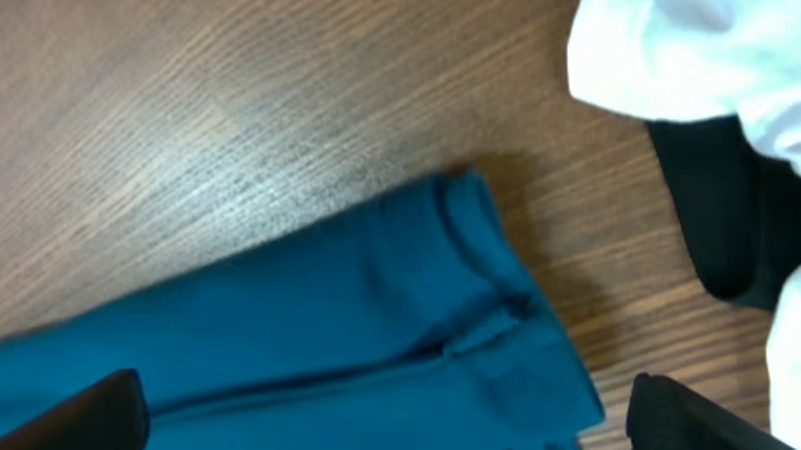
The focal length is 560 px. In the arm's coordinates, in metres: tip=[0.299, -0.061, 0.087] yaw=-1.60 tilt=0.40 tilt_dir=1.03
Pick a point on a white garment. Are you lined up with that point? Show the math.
White garment: at (768, 12)
Where the gripper would land: (502, 238)
Gap right in the picture ≈ 0.057 m
Gap up in the picture ≈ 0.066 m
Picture right, in the arm's axes = (cos(yaw), sin(yaw)) = (cos(-1.60), sin(-1.60)) = (-0.029, -1.000)
Picture up, in the arm's axes = (-sin(yaw), cos(yaw)) = (1.000, -0.029)
Move = gap right * picture right + gap up * picture up = 0.057 * (-0.029, -1.000) + 0.066 * (1.000, -0.029) = (0.064, -0.059) m
Target = tip + move = (0.299, -0.061) + (0.064, -0.059) = (0.363, -0.120) m
Distance to move = sqrt(0.064^2 + (-0.059)^2) = 0.087 m
Lined up (within 0.02 m)? 0.087 >= 0.02, so no
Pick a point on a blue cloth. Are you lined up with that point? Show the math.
Blue cloth: at (357, 362)
Where the gripper would land: (502, 238)
Gap right in the picture ≈ -0.053 m
Gap up in the picture ≈ -0.058 m
Picture right, in the arm's axes = (cos(yaw), sin(yaw)) = (cos(-1.60), sin(-1.60)) = (-0.029, -1.000)
Picture up, in the arm's axes = (-sin(yaw), cos(yaw)) = (1.000, -0.029)
Move = gap right * picture right + gap up * picture up = -0.053 * (-0.029, -1.000) + (-0.058) * (1.000, -0.029) = (-0.056, 0.055) m
Target = tip + move = (0.299, -0.061) + (-0.056, 0.055) = (0.243, -0.006) m
Distance to move = sqrt((-0.056)^2 + 0.055^2) = 0.078 m
Lined up (within 0.02 m)? 0.078 >= 0.02, so no
